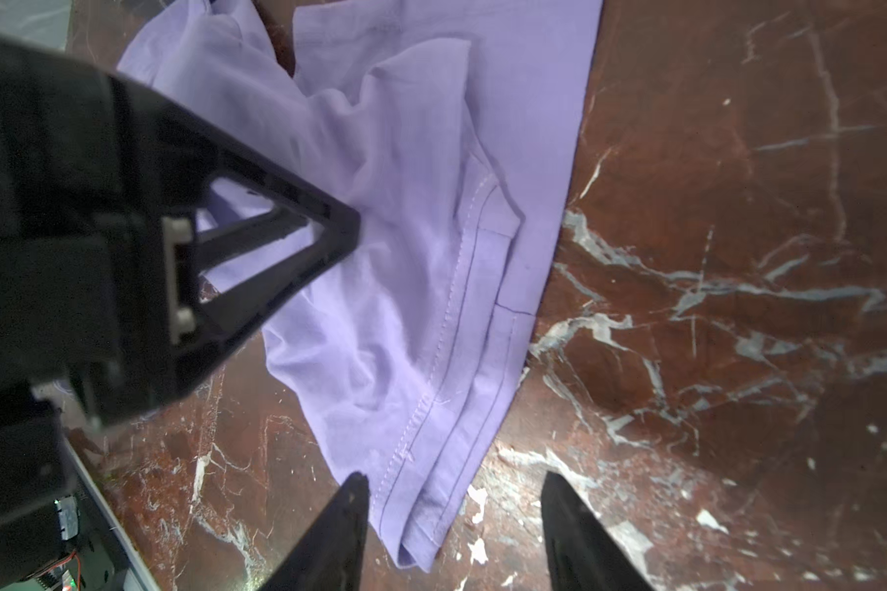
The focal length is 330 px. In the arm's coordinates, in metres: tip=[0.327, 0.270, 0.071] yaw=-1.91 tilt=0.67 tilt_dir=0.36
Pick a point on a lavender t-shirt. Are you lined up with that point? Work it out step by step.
Lavender t-shirt: at (425, 114)
Going straight down, the gripper lands at: (510, 420)
Offset right in the picture ≈ -0.035 m
Offset up in the picture ≈ 0.131 m
Picture right, in the arm's axes = (cos(yaw), sin(yaw)) = (cos(-1.91), sin(-1.91)) = (-0.333, -0.943)
Picture up, in the arm's axes = (-sin(yaw), cos(yaw)) = (0.943, -0.333)
Move = offset right × picture right + offset up × picture up = -0.035 × (-0.333, -0.943) + 0.131 × (0.943, -0.333) = (0.135, -0.011) m
New position = tip + move = (0.327, 0.270) + (0.135, -0.011) = (0.462, 0.259) m
Length of the move = √(0.135² + (-0.011)²) = 0.135 m
Lined up (within 0.02 m)? 0.135 ≥ 0.02, so no
